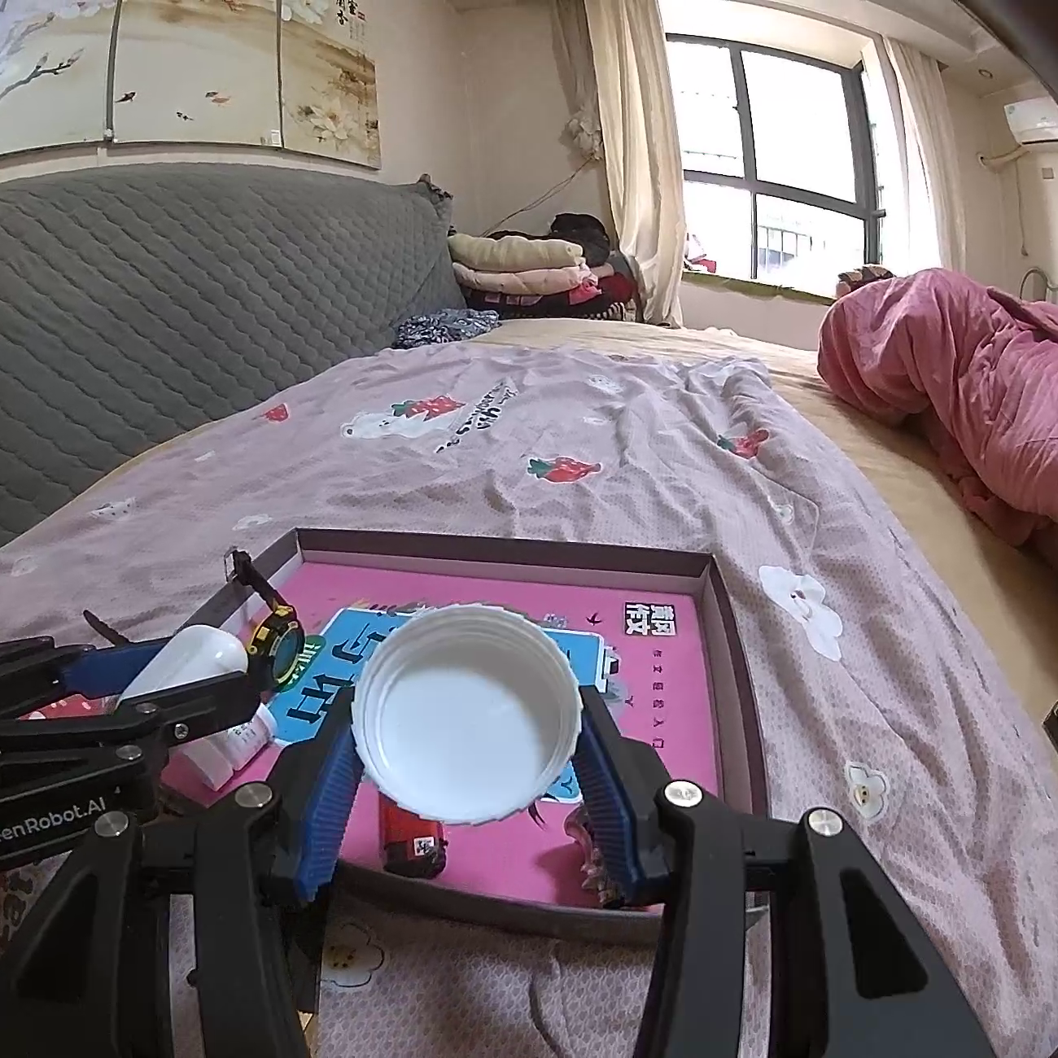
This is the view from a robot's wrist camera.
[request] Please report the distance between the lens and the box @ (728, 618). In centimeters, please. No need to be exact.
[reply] The depth is 24 cm.
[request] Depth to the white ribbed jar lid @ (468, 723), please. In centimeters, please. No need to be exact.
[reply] Depth: 11 cm.
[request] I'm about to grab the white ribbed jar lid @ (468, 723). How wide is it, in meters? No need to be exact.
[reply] That'd be about 0.05 m.
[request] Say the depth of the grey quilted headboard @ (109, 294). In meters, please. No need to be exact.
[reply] It's roughly 0.55 m from the lens.
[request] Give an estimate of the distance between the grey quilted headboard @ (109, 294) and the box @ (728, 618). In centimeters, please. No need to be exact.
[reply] Just about 90 cm.
